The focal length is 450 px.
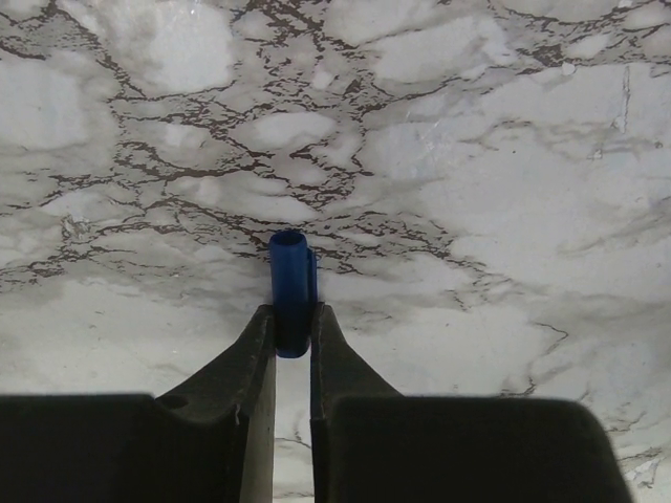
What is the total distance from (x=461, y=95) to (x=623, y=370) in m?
0.13

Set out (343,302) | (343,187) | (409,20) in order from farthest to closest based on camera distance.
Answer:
(343,302)
(343,187)
(409,20)

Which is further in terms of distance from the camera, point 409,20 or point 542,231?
point 542,231

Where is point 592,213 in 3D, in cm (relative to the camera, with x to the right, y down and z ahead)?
(7.8, -1.2, 14.1)

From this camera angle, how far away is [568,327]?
164 mm

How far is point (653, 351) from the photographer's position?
0.569 feet

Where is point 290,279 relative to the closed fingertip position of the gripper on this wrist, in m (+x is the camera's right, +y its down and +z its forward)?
(0.000, -0.012, -0.015)

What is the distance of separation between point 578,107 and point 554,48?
0.059 feet

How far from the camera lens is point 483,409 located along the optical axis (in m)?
0.03

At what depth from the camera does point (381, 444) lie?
1.26 inches

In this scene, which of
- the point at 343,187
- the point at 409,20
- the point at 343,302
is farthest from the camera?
the point at 343,302

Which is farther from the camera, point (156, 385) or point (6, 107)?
point (156, 385)

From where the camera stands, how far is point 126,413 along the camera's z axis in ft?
0.11

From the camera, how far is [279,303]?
0.14 m

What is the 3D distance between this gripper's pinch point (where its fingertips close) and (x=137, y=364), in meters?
0.06

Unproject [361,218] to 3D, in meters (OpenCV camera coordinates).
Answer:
(0.007, -0.010, 0.135)

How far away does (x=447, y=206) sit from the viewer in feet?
0.44

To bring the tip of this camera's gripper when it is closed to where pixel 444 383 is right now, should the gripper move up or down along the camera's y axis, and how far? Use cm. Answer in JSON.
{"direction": "down", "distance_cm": 2.9}

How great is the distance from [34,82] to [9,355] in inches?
3.75

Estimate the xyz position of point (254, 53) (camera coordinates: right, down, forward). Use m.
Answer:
(-0.020, -0.048, 0.110)

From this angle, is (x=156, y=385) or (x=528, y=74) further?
(x=156, y=385)

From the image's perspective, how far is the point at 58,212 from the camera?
4.94 inches

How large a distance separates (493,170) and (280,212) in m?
0.06

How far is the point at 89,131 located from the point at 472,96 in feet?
0.33

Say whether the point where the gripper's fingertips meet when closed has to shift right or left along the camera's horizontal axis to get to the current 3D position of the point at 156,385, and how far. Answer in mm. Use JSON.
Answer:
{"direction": "left", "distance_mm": 52}

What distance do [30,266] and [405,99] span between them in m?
0.12

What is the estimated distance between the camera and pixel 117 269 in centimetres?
13.7
